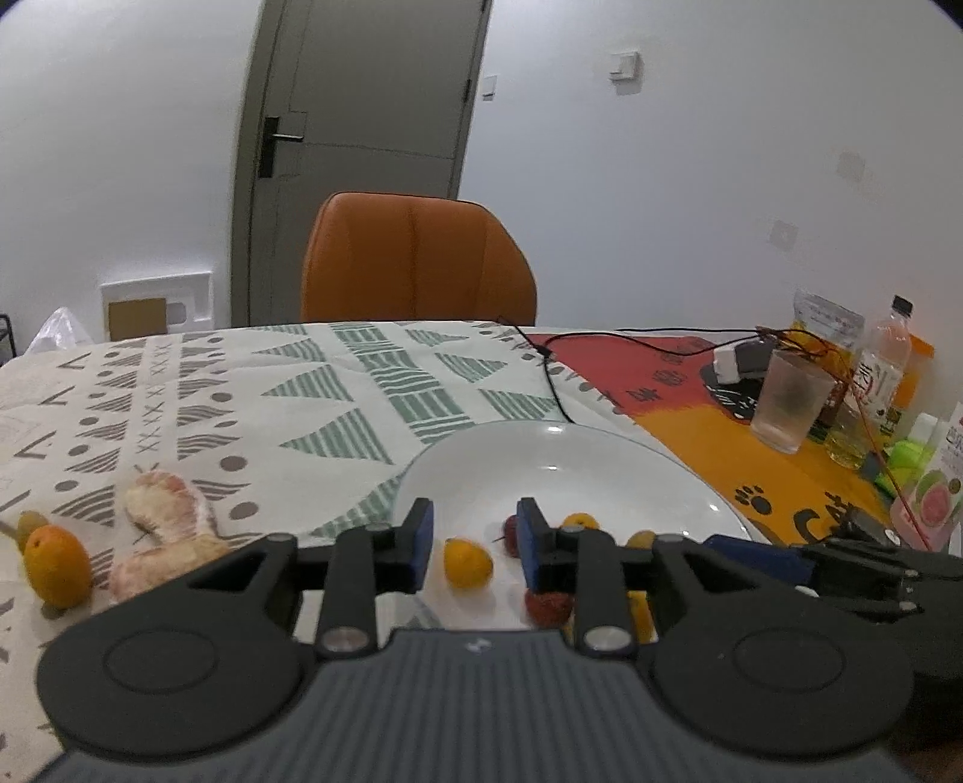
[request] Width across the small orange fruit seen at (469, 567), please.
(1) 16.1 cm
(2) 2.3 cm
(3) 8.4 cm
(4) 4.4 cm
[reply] (2)
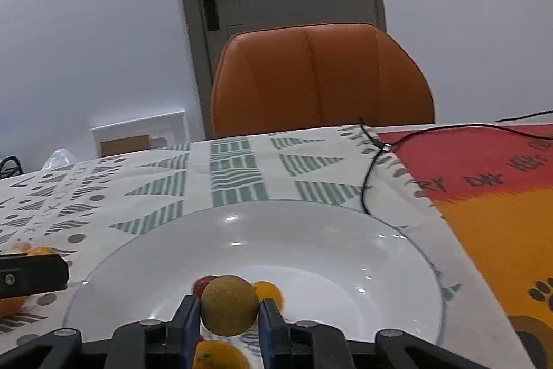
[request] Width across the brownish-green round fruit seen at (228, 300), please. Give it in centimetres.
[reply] 1.9 cm
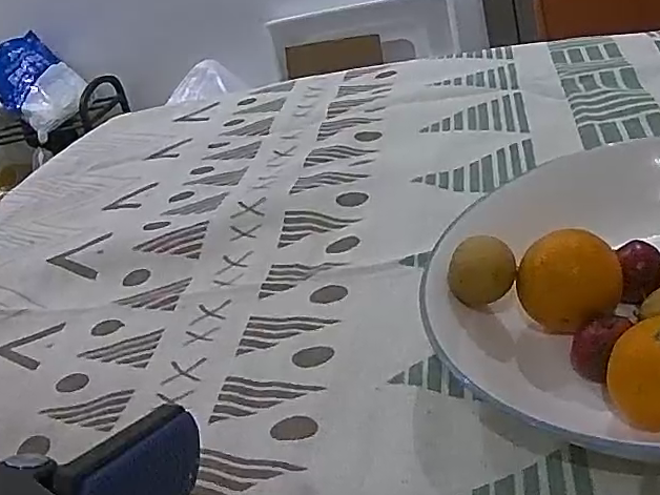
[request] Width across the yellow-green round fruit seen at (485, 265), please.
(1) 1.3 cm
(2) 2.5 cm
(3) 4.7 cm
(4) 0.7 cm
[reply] (2)
